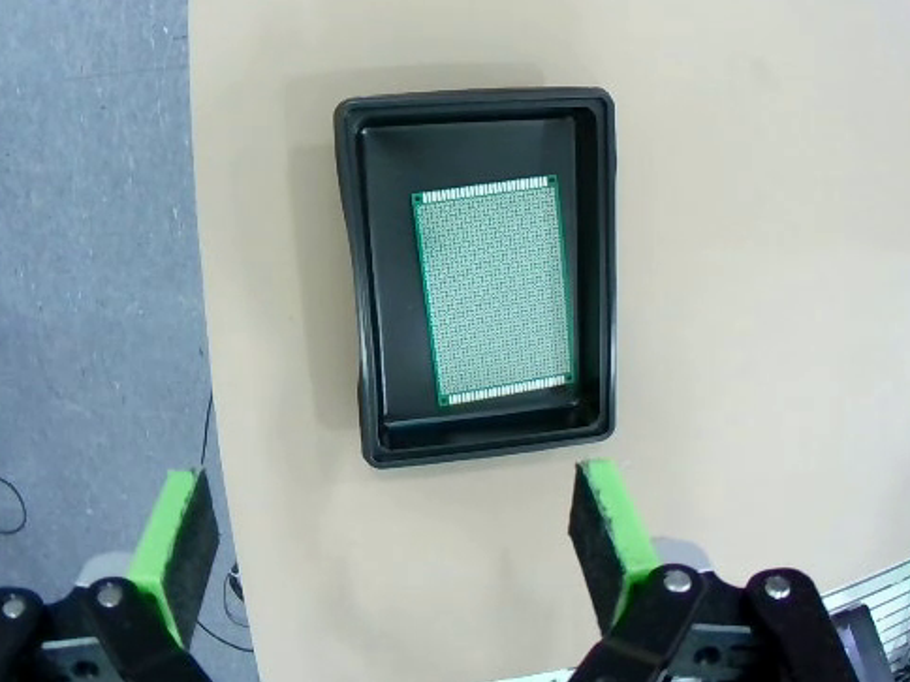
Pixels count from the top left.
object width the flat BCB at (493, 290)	7.8 cm
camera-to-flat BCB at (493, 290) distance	36.1 cm
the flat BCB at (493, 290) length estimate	11.7 cm
